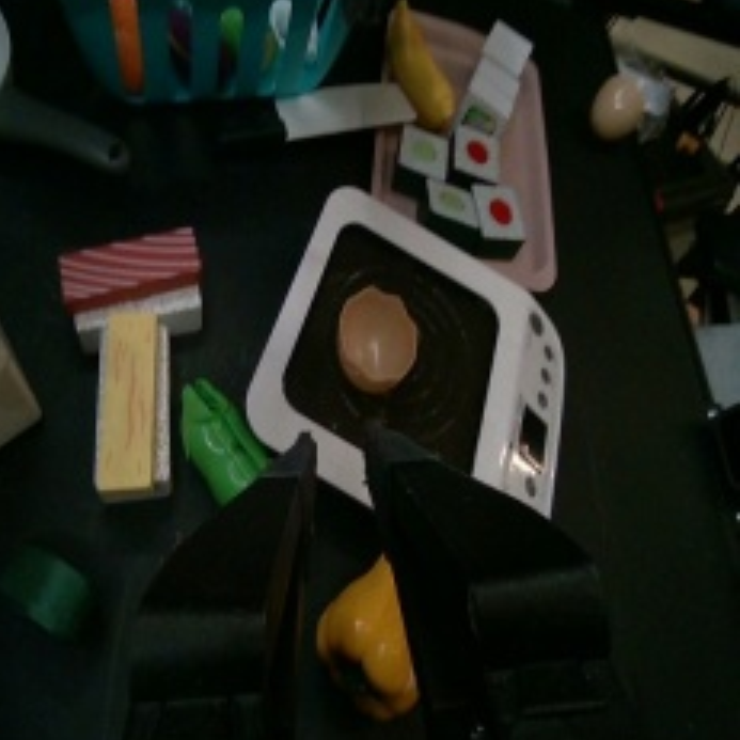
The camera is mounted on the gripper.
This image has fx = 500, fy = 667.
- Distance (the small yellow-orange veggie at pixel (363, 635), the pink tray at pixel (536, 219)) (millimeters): 295
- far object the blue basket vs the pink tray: pink tray
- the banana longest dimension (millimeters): 92
